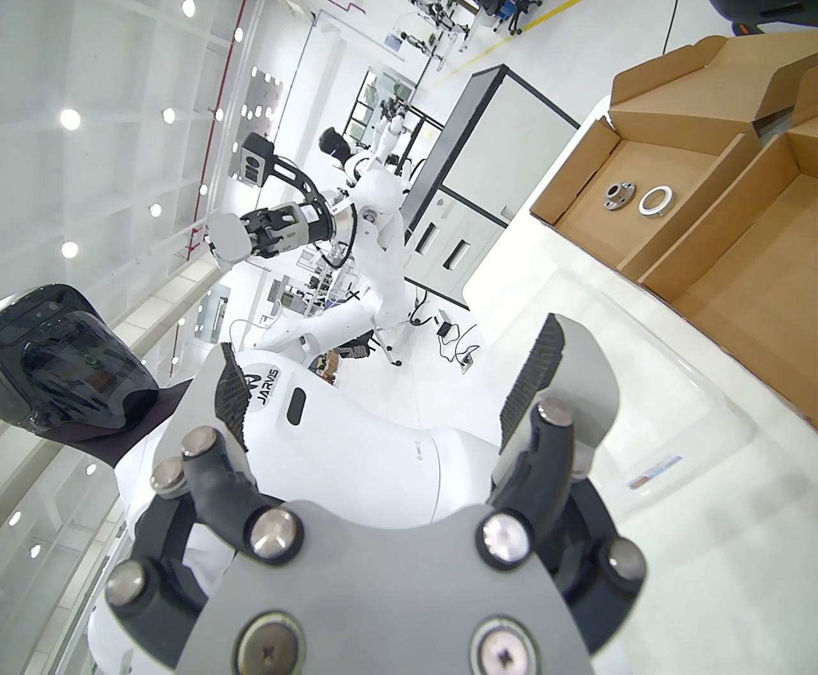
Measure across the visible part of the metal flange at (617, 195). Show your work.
Physical size ≈ 5.7 cm
Opposite edges: (606, 207), (631, 182)
Size in pixels = √((631 − 606)² + (207 − 182)²) = 35 px
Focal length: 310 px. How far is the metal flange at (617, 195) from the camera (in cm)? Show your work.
Depth = focal length × physical size ÷ size in pixels = 310 × 5.7 ÷ 35 = 50.5 cm
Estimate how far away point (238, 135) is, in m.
4.757
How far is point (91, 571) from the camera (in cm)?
372.9
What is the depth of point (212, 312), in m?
5.342
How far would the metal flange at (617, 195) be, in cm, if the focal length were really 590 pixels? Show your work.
Depth = focal length × physical size ÷ size in pixels = 590 × 5.7 ÷ 35 = 96.1 cm
